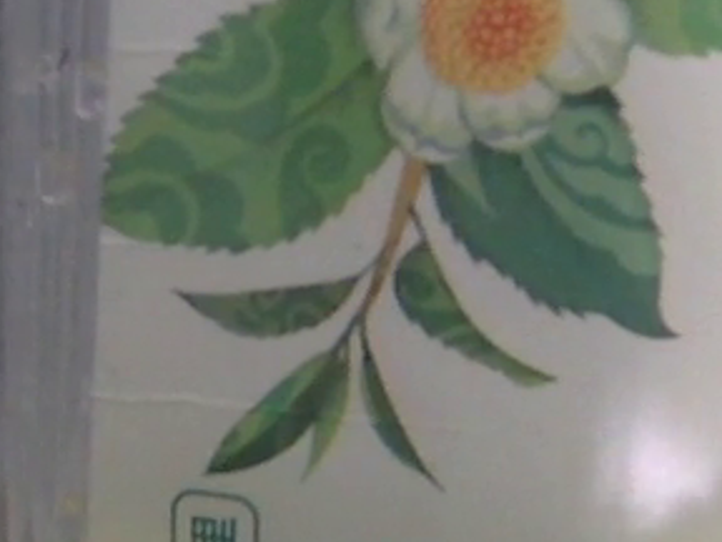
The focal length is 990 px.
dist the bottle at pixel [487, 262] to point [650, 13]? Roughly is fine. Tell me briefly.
Straight line: 17 millimeters.
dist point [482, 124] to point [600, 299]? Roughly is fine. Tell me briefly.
Straight line: 12 millimeters.
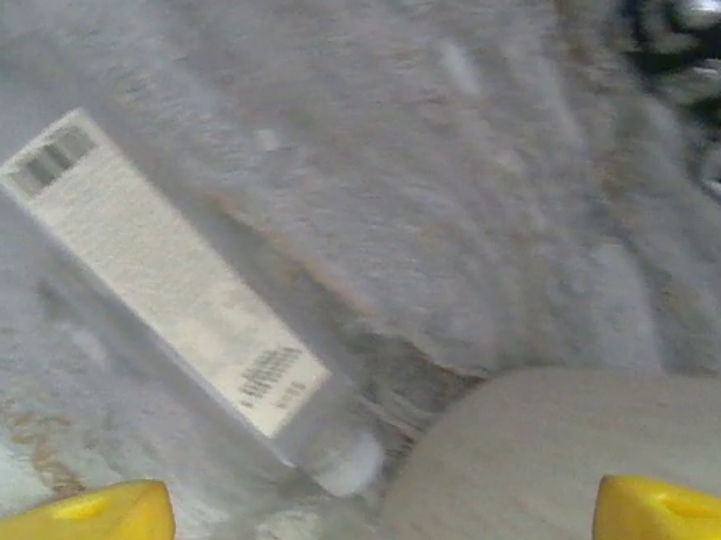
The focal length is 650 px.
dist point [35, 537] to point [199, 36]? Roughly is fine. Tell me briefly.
Straight line: 246 millimeters.
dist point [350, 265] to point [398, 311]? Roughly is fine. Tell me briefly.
Straight line: 35 millimeters.
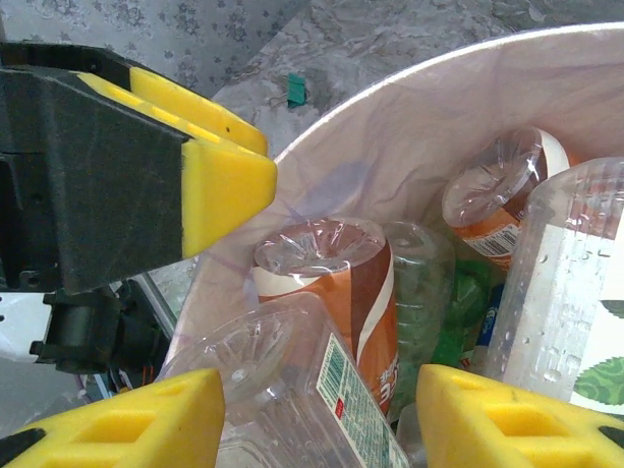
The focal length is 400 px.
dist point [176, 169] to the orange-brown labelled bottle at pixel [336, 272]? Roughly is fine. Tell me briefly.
Straight line: 72 millimeters.
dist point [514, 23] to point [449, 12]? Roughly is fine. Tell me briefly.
Straight line: 91 millimeters.
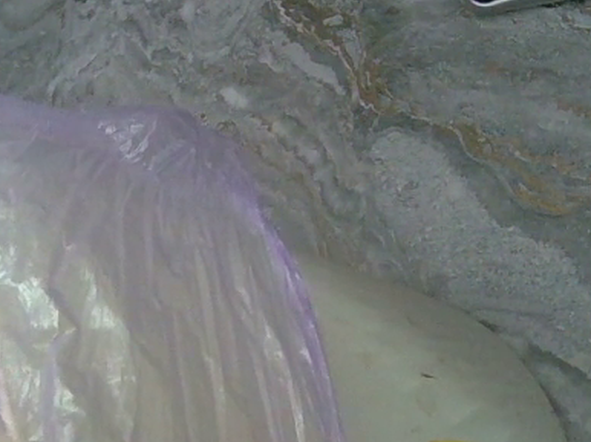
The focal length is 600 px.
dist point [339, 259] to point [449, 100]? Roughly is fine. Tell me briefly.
Straight line: 119 millimeters.
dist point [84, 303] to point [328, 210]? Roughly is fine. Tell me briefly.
Straight line: 330 millimeters.
